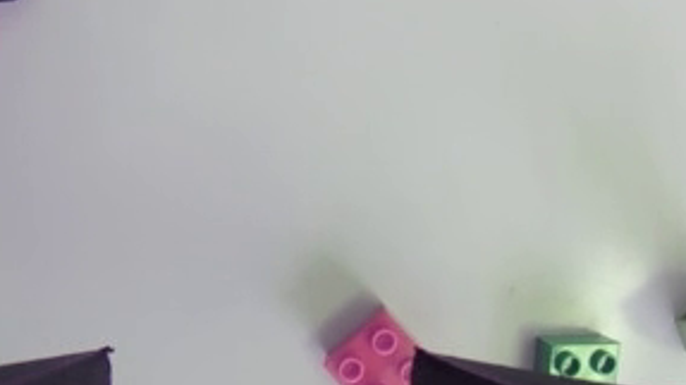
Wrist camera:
Say how far point column 359, row 290 is from the long red brick at pixel column 378, row 376. Measure in millimeters.

37mm

Say how far point column 37, row 123 is from point column 400, row 335. Measure in millimeters.

188mm

Say how far point column 350, row 22 is from point column 534, row 182. Measure in millimeters.

101mm

Say how far point column 304, row 154 is from point column 53, row 92. Measure in millimeters.

123mm

Range to point column 304, row 154, in millimeters?

220mm

what depth is point column 359, row 290 at
Measure in millimeters.

215mm

I need to know: is point column 37, row 123 over 100mm from the camera?

Yes

the depth at the long red brick at pixel column 378, row 376, in millimeters?

193mm

